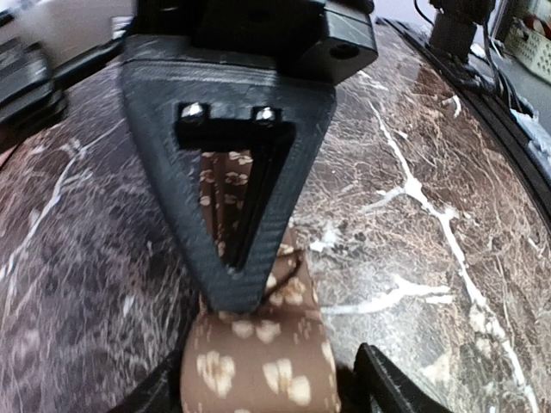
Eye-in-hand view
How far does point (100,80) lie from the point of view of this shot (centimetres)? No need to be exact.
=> Roughly 25 centimetres.
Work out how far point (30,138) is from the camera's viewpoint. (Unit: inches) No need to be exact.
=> Point (30,138) sits about 7 inches away.
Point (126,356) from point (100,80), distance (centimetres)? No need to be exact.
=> My estimate is 27 centimetres.
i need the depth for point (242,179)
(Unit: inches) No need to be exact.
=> Estimated at 6 inches.
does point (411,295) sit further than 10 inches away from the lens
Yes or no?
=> no
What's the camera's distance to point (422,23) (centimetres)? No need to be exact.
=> The depth is 50 centimetres.
